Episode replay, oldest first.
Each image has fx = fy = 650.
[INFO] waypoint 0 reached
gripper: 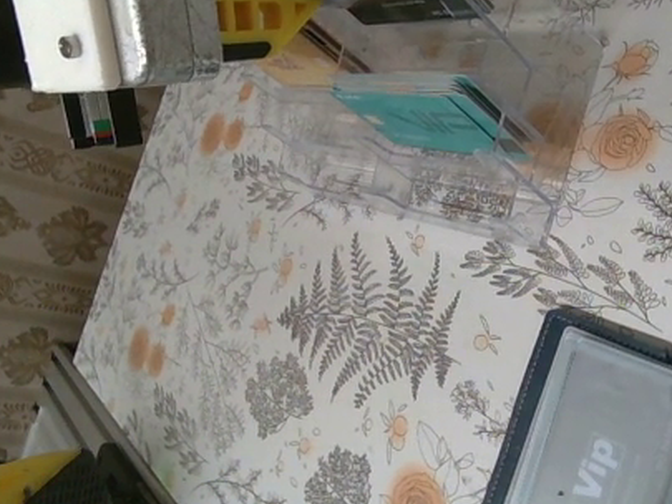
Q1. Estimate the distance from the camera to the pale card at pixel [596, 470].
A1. Somewhere near 0.243 m.

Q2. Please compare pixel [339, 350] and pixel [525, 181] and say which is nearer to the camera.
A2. Should be pixel [525, 181].

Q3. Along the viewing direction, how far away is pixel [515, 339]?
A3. Roughly 0.297 m from the viewpoint.

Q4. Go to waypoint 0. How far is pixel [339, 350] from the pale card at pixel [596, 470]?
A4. The distance is about 0.181 m.

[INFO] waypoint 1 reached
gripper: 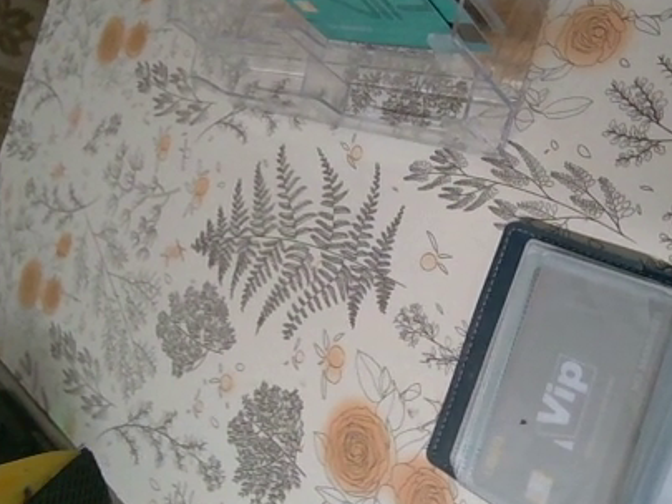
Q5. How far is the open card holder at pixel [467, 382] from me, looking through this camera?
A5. 0.253 m from the camera.

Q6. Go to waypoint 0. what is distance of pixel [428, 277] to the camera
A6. About 0.349 m from the camera.

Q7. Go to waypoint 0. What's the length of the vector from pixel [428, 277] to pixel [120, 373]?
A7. About 0.382 m, straight-line.

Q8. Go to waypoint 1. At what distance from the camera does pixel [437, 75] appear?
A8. 0.294 m.

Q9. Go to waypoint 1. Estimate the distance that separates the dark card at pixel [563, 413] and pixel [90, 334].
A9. Best guess: 0.350 m.

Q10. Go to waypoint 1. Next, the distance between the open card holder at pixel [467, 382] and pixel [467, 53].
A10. 0.127 m

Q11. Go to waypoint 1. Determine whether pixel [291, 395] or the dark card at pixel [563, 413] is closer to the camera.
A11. It's the dark card at pixel [563, 413].

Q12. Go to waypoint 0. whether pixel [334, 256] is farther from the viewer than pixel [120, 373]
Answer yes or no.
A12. no

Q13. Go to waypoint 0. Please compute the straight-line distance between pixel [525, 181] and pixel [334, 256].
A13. Around 0.148 m.

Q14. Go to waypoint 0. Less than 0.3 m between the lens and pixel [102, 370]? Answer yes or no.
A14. no

